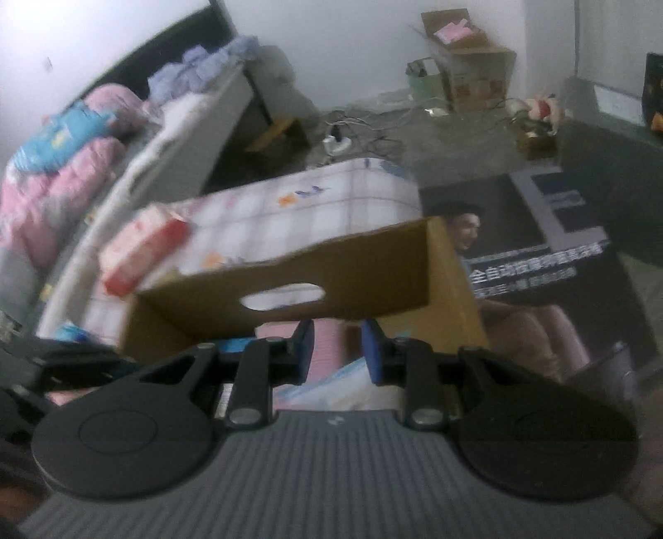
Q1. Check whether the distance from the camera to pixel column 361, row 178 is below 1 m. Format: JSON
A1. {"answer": true}

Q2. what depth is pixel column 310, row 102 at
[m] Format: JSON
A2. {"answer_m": 1.620}

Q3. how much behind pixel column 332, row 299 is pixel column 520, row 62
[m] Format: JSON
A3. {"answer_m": 0.646}

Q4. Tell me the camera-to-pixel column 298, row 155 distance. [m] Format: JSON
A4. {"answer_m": 1.397}

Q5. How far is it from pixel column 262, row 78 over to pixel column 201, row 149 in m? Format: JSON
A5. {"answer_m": 0.769}

